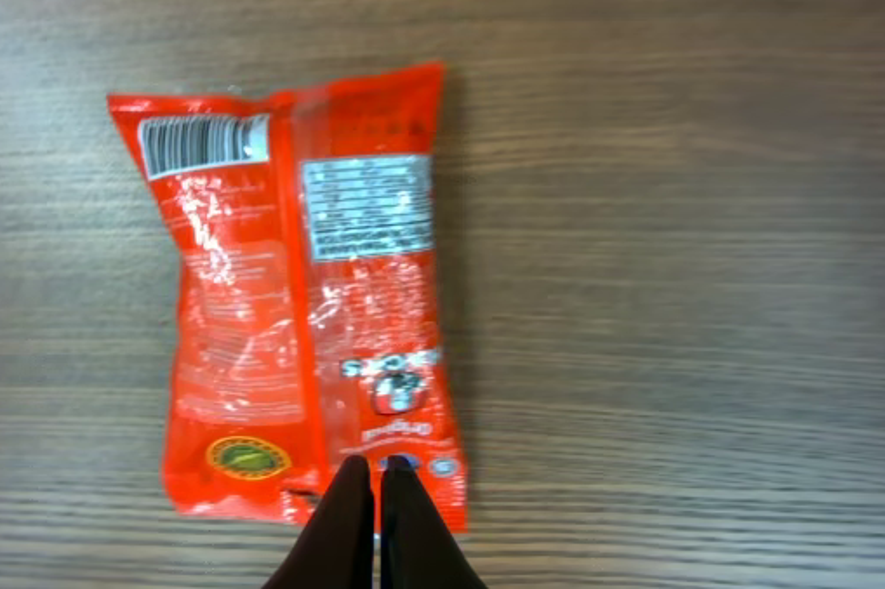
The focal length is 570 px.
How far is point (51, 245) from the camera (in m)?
0.22
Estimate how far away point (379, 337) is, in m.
0.18
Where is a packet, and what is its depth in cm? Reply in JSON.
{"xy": [286, 174], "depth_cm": 17.5}
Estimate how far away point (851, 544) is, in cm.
20.5
